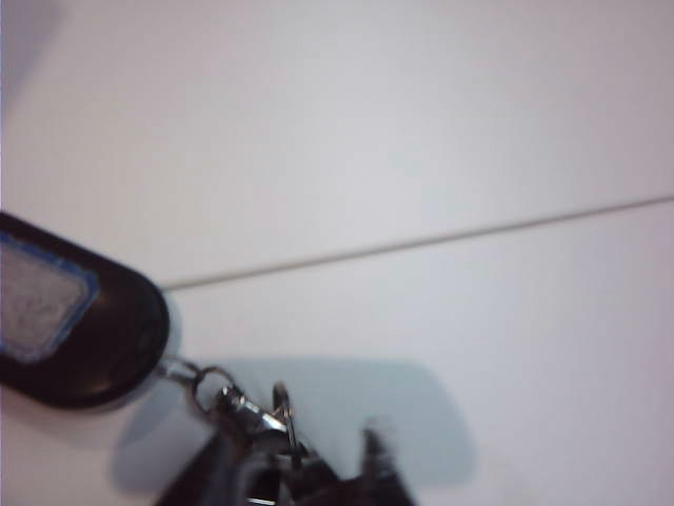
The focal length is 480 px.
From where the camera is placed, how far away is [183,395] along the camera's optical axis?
117 mm

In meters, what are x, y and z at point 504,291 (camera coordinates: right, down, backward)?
(0.049, 0.012, -0.145)

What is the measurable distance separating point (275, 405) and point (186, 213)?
62 mm

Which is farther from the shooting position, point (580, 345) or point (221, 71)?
point (221, 71)

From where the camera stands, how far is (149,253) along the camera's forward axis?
134 millimetres

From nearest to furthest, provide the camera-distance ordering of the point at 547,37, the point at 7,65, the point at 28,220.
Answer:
the point at 28,220 → the point at 7,65 → the point at 547,37

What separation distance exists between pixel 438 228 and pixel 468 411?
56 mm

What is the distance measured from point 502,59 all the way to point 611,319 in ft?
0.369

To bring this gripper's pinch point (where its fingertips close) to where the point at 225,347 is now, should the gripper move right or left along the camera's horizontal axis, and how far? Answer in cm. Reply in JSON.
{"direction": "left", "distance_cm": 2.2}

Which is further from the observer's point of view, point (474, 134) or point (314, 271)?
point (474, 134)

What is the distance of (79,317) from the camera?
0.354 ft

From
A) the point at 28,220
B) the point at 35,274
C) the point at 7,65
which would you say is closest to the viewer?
the point at 35,274

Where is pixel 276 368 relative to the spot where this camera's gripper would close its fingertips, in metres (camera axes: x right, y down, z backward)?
(-0.008, -0.007, -0.028)

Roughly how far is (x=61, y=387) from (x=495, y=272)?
0.388ft

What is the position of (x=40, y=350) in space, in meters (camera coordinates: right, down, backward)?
(-0.065, 0.021, -0.103)

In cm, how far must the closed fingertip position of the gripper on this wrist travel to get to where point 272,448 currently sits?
1.6

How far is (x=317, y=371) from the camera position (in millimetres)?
125

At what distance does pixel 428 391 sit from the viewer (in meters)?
0.127

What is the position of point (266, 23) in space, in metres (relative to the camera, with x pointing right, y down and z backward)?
(-0.029, -0.088, -0.186)

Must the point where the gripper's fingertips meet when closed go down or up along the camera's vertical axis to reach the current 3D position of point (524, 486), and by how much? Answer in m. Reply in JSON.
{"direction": "down", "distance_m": 0.021}

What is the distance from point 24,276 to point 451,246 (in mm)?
114

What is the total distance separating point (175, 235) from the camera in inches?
5.42

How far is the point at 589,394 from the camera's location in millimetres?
133

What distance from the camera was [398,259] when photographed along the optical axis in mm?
145

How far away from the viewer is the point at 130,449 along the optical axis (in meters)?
0.110

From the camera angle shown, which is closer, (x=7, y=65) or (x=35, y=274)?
(x=35, y=274)

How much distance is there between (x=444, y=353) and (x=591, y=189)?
0.283 ft
